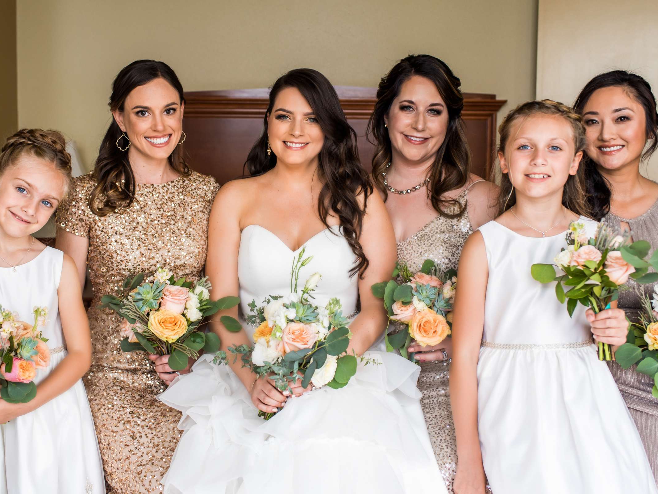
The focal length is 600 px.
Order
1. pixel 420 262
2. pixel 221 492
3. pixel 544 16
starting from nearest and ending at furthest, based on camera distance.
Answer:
pixel 221 492
pixel 420 262
pixel 544 16

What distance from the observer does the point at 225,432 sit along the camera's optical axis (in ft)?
6.96

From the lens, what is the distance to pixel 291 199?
2.83 metres

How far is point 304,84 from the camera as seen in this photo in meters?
2.67

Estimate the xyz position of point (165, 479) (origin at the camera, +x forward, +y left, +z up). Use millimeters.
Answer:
(2139, 580, -825)

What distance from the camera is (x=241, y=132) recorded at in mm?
4653

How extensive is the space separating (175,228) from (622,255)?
6.22 ft

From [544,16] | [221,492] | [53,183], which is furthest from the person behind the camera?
[544,16]

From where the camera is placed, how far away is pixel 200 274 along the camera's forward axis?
9.67 ft

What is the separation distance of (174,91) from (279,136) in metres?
0.58

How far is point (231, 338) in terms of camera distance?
8.67ft

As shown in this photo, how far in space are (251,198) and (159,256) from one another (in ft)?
1.65

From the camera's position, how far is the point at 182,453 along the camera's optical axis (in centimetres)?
212

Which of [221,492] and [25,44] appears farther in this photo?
[25,44]

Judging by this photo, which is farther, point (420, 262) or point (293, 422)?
point (420, 262)

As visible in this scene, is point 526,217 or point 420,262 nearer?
point 526,217

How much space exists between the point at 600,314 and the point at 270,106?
1.69 m

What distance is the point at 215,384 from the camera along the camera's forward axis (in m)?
2.39

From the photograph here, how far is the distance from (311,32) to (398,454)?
3787mm

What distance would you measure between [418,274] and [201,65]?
3225 millimetres

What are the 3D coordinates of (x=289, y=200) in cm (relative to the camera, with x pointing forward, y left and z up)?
(283, 18, 22)

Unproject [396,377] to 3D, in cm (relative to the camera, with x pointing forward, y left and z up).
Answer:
(234, -26, -51)

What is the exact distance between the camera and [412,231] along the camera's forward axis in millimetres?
2940
